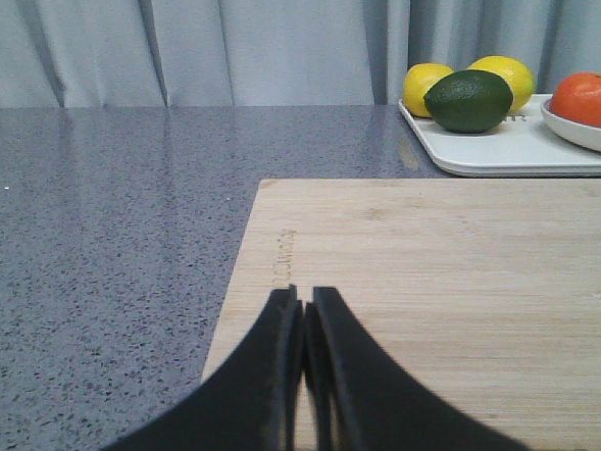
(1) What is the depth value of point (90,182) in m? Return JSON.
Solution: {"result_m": 0.427}
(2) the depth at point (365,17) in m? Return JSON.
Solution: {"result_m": 0.629}
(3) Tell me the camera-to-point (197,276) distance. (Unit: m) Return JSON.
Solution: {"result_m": 0.289}
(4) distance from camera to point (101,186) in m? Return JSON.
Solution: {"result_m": 0.419}
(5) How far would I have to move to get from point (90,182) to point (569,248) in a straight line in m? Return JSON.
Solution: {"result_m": 0.363}
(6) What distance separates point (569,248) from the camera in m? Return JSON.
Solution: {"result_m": 0.279}
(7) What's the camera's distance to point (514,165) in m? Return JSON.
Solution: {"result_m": 0.408}
